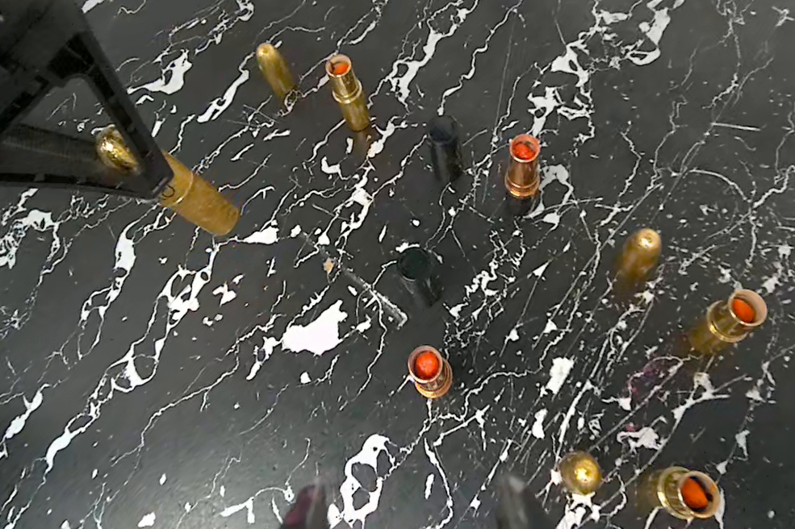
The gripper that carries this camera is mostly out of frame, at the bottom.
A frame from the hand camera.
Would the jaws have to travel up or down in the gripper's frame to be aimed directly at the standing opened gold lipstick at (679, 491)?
Down.
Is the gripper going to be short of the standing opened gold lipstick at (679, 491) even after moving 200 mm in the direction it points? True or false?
False.
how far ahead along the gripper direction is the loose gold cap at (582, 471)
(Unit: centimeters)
11.8 cm.
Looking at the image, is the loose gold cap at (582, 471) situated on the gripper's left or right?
Right.
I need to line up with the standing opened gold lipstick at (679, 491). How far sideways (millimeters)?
Right by 121 mm.
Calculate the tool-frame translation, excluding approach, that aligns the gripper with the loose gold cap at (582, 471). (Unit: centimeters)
Right by 7.9 cm, then down by 13.9 cm.
